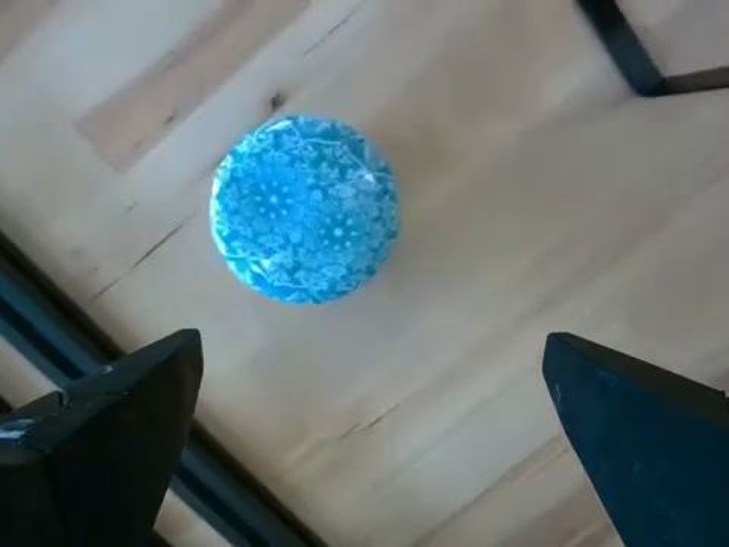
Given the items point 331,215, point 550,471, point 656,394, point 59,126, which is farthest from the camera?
point 550,471

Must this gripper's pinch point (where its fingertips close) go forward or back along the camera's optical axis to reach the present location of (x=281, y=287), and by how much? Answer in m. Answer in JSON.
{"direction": "forward", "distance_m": 0.049}

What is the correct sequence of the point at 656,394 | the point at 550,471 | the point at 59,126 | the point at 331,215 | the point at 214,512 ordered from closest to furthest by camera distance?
the point at 656,394 < the point at 331,215 < the point at 59,126 < the point at 214,512 < the point at 550,471

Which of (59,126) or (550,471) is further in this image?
(550,471)

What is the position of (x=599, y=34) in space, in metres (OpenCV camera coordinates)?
(0.088, -0.090, 0.190)

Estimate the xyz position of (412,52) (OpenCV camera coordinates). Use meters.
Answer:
(0.017, -0.082, 0.183)

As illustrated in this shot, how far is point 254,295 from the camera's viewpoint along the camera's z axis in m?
0.198

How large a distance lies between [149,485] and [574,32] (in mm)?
202

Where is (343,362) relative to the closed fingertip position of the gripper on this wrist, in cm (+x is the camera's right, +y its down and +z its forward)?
(-1.2, 1.8, 10.0)

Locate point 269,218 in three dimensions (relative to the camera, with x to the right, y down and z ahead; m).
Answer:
(-0.030, -0.017, 0.152)

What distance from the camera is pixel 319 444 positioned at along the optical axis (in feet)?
0.717

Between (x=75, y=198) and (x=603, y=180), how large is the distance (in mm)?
208

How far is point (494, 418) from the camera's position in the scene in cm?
22.6

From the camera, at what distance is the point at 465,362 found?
21.7cm

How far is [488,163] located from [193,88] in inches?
4.55

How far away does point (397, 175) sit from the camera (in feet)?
0.636

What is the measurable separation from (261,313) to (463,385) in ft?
0.308

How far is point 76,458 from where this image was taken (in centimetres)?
6.1

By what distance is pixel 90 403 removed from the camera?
6.9 centimetres

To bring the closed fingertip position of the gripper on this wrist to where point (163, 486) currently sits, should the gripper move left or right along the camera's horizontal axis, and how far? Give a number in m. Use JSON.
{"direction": "left", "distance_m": 0.039}

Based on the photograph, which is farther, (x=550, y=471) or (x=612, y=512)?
(x=550, y=471)

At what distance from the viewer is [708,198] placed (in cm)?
21.2

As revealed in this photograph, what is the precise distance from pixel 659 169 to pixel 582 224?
37 millimetres

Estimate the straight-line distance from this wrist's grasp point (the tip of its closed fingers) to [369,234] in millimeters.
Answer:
58

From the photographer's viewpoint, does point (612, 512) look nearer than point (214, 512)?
Yes

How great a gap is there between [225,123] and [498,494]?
0.675ft

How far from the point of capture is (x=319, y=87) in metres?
0.182
